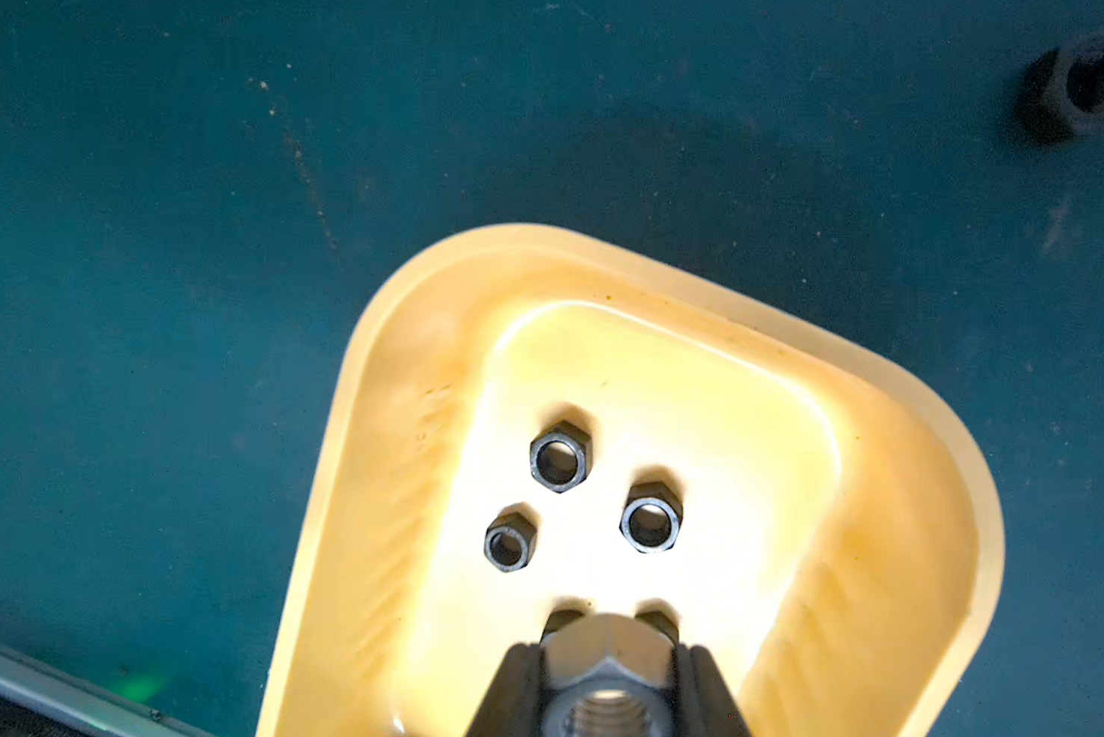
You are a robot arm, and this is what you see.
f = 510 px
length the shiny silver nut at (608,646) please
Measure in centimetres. approximately 2.2 cm
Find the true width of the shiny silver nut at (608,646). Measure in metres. approximately 0.010 m
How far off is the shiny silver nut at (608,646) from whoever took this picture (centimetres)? approximately 8.1 cm
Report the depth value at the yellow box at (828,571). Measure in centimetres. approximately 17.6 cm
